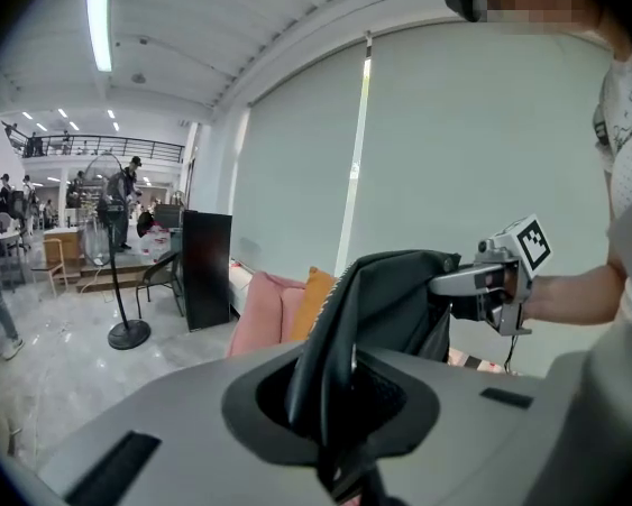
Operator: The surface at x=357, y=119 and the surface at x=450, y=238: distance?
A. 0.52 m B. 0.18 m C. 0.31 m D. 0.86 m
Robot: D
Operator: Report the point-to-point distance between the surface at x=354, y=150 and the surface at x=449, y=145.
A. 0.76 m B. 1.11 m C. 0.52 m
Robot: C
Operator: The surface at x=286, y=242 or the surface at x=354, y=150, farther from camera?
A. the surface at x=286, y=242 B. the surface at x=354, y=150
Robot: A
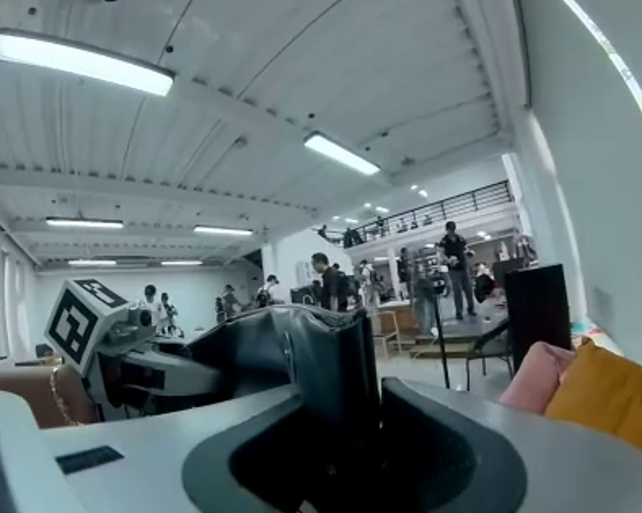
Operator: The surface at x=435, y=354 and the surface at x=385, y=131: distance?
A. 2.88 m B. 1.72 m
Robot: A
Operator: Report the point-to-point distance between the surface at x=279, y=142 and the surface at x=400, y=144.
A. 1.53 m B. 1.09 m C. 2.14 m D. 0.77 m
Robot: A
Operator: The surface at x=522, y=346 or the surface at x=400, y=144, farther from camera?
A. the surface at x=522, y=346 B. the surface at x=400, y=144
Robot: B
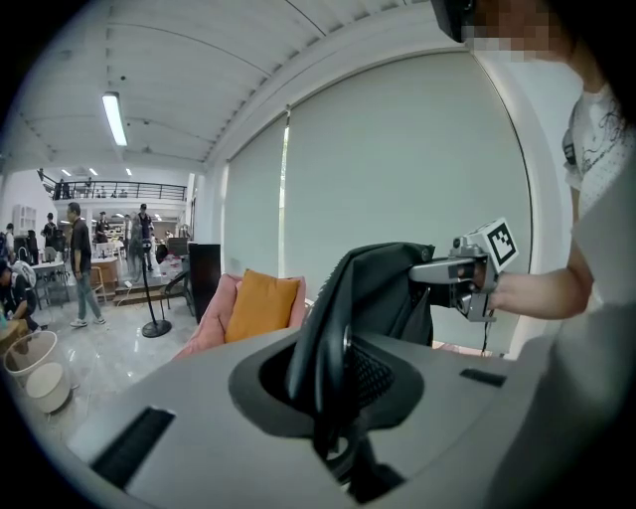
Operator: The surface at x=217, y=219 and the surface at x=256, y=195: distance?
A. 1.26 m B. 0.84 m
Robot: A
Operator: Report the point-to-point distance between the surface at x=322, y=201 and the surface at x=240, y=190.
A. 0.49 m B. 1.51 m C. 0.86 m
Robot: B
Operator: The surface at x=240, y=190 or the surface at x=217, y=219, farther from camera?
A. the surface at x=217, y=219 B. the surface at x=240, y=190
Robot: A
